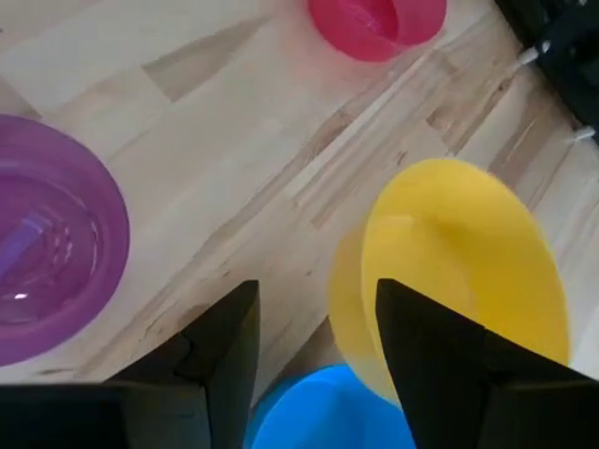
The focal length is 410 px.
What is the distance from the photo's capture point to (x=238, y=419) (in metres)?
0.08

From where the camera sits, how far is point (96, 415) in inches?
1.37

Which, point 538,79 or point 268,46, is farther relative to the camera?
point 538,79

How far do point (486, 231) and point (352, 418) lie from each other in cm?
16.6

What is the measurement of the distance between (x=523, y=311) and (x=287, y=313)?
14.5cm

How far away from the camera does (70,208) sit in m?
0.23

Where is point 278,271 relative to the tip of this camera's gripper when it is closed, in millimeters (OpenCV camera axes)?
(-21, 14, 176)

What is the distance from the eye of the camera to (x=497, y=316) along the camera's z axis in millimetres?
204

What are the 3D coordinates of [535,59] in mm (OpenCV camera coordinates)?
(250, -176, 438)

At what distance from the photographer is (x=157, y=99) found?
269 millimetres

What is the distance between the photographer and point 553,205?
0.42 meters

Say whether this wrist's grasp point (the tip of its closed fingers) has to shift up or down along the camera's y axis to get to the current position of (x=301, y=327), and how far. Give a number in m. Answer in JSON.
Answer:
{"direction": "down", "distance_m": 0.053}

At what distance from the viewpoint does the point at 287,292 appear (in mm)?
286

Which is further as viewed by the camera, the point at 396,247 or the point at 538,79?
the point at 538,79

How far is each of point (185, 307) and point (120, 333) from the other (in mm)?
40

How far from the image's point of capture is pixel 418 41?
12.84 inches

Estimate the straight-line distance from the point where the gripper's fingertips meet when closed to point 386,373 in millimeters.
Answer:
46

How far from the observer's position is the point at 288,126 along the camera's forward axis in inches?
12.13

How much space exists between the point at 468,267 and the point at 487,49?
30.7 centimetres

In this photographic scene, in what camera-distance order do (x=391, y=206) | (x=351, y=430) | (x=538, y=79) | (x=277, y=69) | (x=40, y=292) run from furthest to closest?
(x=538, y=79), (x=277, y=69), (x=351, y=430), (x=40, y=292), (x=391, y=206)

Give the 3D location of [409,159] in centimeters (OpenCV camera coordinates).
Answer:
(9.4, -5.6, 35.2)

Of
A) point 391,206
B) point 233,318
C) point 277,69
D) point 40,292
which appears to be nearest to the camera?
point 233,318

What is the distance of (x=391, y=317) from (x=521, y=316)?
0.441 ft

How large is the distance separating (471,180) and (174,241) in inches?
6.95

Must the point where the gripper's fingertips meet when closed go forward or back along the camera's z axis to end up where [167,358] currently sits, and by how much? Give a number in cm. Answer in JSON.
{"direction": "back", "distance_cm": 4.6}

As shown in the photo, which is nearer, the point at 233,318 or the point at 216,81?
the point at 233,318

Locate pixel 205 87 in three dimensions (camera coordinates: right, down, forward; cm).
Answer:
(-6.7, -9.6, 28.5)
